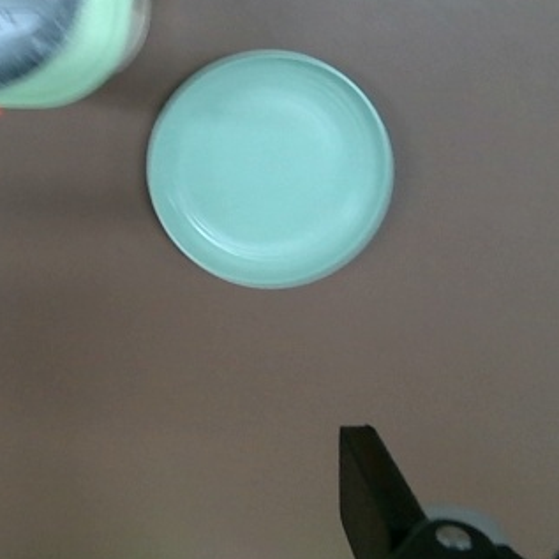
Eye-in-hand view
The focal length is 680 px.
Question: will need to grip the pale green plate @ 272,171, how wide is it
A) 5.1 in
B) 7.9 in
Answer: B)

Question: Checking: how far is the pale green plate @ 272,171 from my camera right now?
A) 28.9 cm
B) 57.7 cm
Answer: B)

